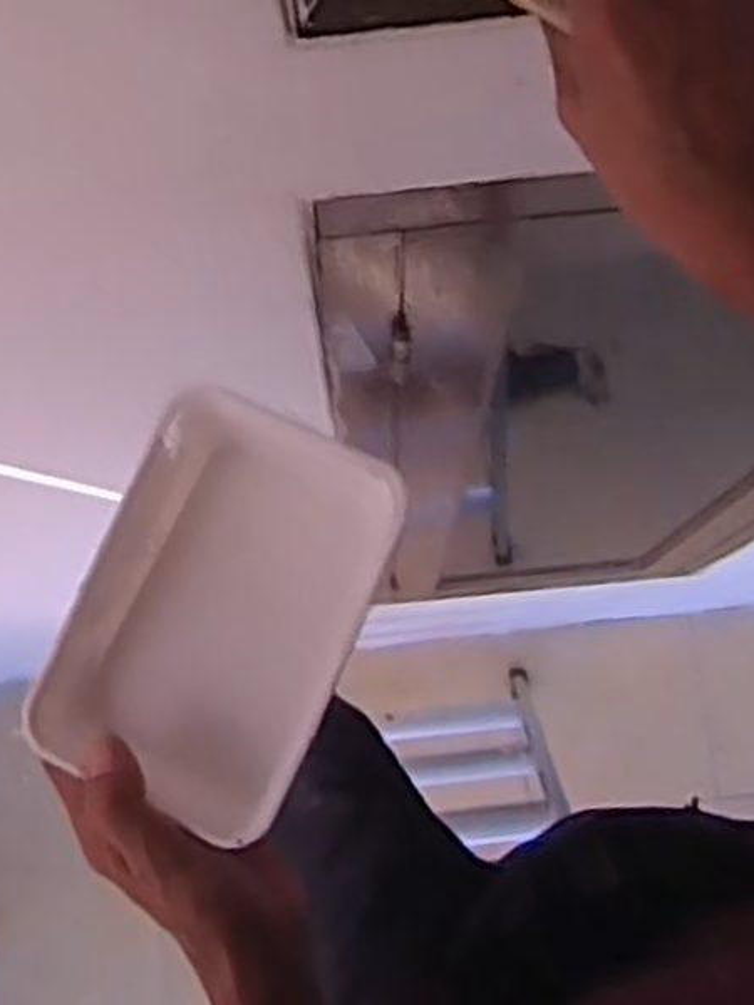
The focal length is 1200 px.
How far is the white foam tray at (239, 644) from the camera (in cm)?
51.7
